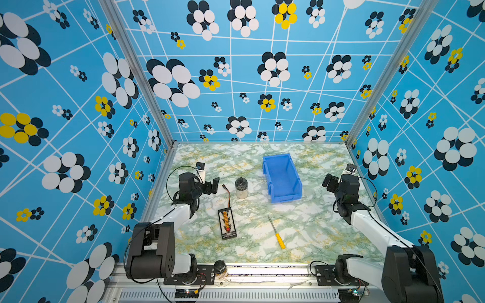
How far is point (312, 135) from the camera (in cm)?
123.0
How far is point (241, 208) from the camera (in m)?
0.938
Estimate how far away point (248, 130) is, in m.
1.200
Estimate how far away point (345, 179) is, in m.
0.670
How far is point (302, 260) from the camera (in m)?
0.788
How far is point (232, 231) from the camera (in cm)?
85.1
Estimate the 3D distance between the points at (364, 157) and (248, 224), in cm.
79.2
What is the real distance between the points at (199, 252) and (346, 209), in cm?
62.2
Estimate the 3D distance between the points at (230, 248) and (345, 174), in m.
0.571
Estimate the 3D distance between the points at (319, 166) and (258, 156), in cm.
37.3
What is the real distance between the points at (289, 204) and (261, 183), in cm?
19.0
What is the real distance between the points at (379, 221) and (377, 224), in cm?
2.6
